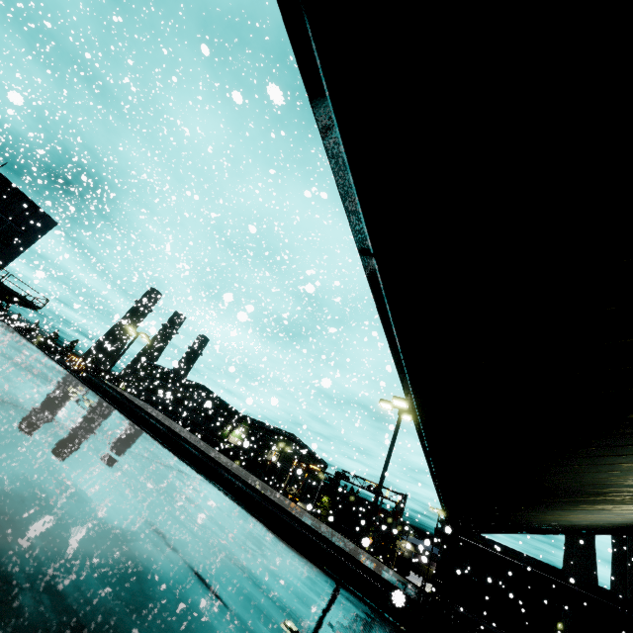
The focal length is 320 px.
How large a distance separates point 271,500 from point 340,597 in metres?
3.58

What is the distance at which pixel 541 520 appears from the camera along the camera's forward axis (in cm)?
938

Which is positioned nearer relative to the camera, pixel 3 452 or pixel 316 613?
pixel 3 452

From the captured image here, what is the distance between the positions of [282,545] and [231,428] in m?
81.7

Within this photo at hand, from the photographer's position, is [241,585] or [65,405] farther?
[65,405]

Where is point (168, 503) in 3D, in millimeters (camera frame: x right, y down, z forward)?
(-858, 1087, 1836)

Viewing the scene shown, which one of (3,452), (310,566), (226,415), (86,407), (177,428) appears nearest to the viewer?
(3,452)

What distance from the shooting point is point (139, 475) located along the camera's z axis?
6.72ft

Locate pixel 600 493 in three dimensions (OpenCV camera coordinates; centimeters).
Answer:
(579, 360, 645)

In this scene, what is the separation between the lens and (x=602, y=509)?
25.5ft

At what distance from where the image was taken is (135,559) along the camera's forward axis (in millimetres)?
1060

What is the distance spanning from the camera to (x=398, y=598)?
3707 millimetres

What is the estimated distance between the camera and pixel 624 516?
8.34 metres

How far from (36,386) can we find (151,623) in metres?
2.83

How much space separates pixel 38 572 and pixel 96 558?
216mm

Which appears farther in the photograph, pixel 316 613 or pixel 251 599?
pixel 316 613

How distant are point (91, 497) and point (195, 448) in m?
5.73

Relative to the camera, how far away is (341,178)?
5.47ft

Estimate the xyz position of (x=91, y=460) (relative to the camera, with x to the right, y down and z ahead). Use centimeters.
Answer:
(-125, 80, 176)

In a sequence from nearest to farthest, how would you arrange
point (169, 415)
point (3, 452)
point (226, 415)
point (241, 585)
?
1. point (3, 452)
2. point (241, 585)
3. point (169, 415)
4. point (226, 415)

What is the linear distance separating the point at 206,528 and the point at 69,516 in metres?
0.94

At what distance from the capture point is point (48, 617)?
654 mm

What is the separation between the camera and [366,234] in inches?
75.2
